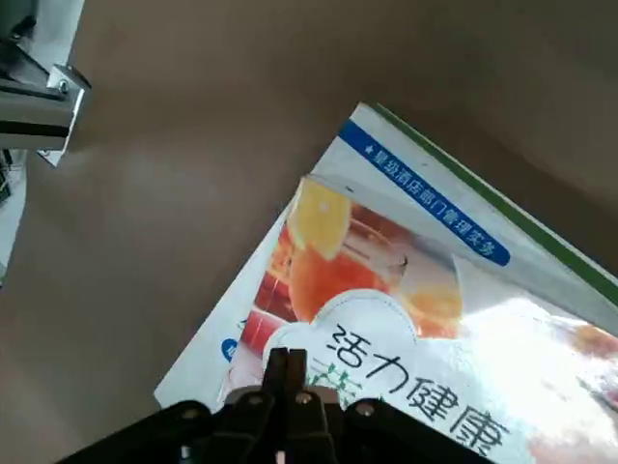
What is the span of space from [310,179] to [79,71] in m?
0.249

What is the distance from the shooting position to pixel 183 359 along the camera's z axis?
0.243 meters

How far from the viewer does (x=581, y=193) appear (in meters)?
0.177

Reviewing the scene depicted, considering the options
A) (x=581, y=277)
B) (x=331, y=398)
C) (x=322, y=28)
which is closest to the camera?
(x=331, y=398)

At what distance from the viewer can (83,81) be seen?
29.8 cm

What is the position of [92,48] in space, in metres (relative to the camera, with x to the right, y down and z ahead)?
(-0.170, -0.144, 0.290)

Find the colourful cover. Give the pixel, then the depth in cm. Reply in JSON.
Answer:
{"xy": [406, 320], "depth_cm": 16.1}

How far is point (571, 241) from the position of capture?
18.1cm

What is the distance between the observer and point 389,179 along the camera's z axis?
0.548ft

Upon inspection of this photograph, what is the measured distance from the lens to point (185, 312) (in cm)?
28.9

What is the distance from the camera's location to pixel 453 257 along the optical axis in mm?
155

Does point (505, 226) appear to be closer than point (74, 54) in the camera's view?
Yes

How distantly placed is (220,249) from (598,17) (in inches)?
9.51

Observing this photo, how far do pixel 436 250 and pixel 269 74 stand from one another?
0.152 m

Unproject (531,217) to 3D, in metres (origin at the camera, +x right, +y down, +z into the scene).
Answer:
(0.109, -0.008, 0.183)

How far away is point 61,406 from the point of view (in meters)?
0.379

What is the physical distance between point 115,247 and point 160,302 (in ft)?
0.203

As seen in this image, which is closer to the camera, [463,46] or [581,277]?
[581,277]
